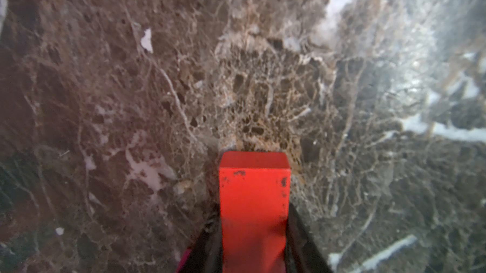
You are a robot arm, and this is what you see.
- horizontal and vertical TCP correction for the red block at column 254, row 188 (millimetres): 0 left, 25 up
